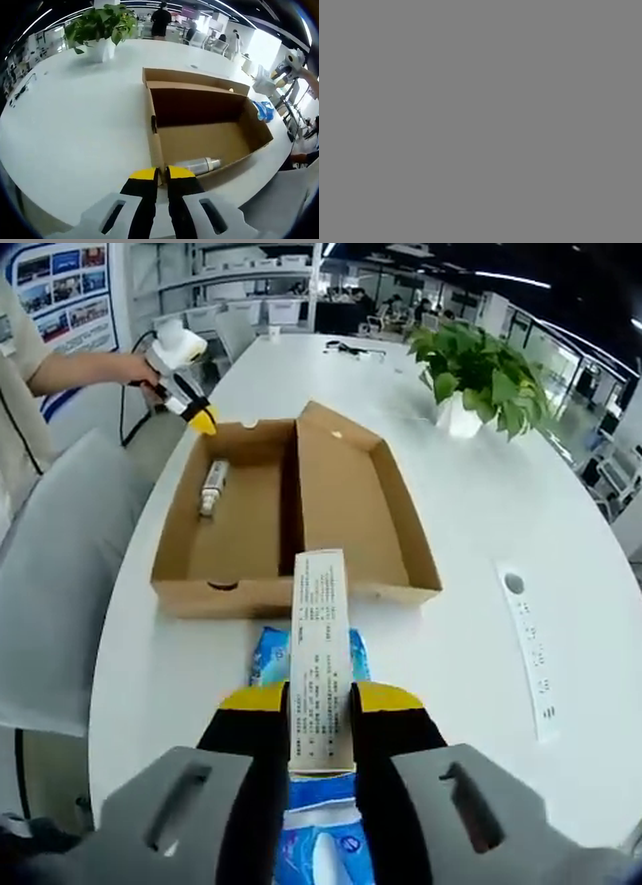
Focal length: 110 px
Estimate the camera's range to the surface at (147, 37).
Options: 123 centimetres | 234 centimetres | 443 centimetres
234 centimetres

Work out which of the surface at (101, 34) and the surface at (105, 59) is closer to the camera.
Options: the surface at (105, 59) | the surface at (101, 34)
the surface at (101, 34)

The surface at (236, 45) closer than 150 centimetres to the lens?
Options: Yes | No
No

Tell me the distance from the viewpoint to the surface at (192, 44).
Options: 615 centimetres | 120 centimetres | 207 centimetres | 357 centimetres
207 centimetres

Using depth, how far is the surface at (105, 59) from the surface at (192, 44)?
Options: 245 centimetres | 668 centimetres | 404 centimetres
245 centimetres

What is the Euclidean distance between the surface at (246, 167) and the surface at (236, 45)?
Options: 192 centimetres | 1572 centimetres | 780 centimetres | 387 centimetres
387 centimetres

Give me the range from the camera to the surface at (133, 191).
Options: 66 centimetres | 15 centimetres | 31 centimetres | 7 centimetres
7 centimetres

